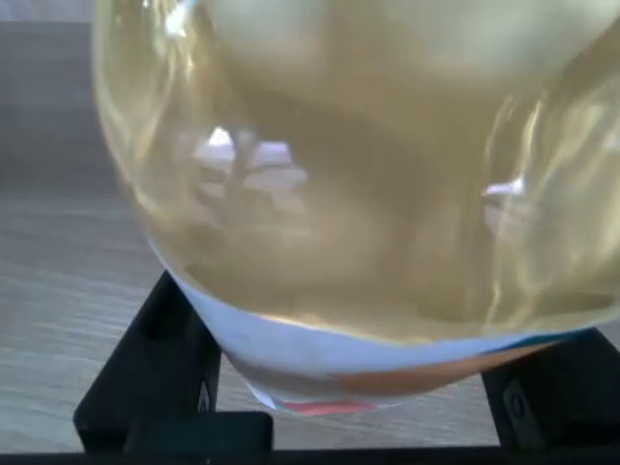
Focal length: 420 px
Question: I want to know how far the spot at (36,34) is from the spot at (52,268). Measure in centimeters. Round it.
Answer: 32 centimeters

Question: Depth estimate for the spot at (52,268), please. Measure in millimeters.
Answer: 271 millimeters

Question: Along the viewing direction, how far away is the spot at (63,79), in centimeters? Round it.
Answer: 39 centimeters

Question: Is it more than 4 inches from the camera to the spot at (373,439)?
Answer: yes

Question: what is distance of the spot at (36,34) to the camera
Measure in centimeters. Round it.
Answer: 44 centimeters

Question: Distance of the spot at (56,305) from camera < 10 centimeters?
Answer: no

